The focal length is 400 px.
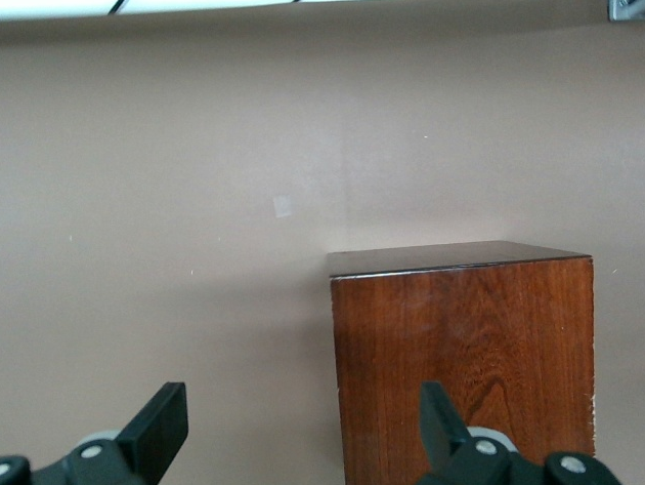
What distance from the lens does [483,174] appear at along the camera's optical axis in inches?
22.75

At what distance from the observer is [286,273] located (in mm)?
588

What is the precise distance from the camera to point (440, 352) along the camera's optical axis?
0.38 metres

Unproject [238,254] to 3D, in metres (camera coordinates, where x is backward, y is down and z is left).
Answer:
(-0.586, 0.018, 0.124)

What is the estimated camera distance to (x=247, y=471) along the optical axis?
609 mm

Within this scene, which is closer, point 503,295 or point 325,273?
point 503,295

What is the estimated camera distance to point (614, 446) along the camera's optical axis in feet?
2.00

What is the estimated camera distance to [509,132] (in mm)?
574

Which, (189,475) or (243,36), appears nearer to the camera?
(243,36)

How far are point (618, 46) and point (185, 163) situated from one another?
25.40 inches

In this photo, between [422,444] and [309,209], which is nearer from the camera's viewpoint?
[422,444]

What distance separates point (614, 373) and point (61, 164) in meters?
0.89

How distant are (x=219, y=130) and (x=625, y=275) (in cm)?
64.1

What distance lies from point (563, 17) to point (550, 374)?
49.9 centimetres

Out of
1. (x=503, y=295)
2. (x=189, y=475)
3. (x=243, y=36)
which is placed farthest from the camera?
(x=189, y=475)

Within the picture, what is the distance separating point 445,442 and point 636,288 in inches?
25.49

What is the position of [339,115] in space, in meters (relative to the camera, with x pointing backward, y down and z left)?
(-0.572, -0.182, -0.024)

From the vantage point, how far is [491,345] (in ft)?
1.25

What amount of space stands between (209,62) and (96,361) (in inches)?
18.64

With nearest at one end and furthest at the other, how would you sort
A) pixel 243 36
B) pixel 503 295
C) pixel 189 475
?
pixel 503 295, pixel 243 36, pixel 189 475

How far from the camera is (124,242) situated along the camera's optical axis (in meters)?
0.58

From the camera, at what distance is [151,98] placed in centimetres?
57.0

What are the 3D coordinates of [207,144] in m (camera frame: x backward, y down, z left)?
(-0.575, -0.142, 0.166)
